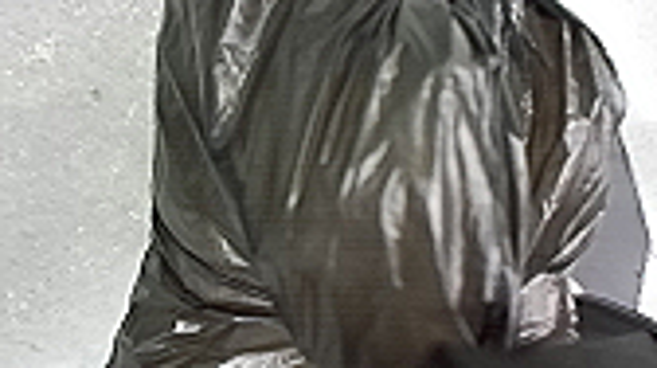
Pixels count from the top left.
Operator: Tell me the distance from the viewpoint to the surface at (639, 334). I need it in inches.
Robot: 4.1 in
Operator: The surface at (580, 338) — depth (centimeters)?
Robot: 12.0 cm
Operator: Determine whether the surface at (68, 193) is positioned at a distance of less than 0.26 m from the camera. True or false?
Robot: false
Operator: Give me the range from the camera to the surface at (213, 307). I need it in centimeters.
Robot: 14.4 cm
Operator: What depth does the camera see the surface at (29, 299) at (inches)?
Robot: 19.3 in
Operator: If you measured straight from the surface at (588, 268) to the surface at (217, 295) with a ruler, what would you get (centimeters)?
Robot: 56.8 cm
